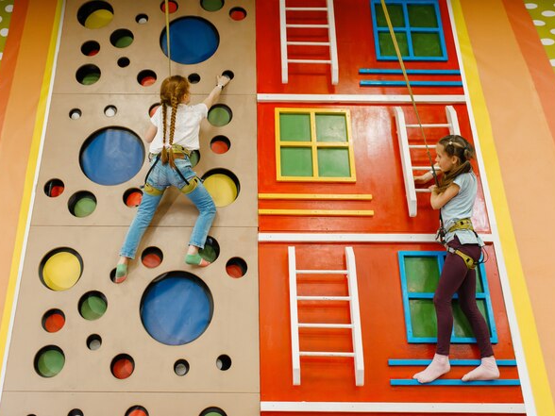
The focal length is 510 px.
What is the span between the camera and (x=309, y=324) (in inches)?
103

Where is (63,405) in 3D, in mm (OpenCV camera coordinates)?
(-1047, 966, 2496)

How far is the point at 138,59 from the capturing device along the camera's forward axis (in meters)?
3.25

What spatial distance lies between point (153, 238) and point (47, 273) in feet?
1.98

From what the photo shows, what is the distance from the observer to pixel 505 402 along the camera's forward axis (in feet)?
8.36

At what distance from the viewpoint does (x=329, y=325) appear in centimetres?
259

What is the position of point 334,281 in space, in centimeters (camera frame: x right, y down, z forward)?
(31, 40, 277)

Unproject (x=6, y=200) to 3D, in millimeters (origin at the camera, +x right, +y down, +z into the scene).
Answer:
(-1558, -43, 2924)

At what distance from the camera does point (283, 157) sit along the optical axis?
3032mm

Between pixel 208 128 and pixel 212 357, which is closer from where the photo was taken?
pixel 212 357

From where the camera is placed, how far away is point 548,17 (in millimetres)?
3586

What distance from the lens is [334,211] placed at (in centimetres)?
291

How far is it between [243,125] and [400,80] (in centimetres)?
106

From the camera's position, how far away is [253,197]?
9.58 ft

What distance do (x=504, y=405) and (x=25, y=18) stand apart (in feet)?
12.3

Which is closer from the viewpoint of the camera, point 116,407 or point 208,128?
point 116,407

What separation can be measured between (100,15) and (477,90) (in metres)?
2.54

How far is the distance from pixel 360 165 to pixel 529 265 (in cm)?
108

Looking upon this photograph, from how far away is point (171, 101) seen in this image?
2.75 meters

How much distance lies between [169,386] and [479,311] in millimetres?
1646
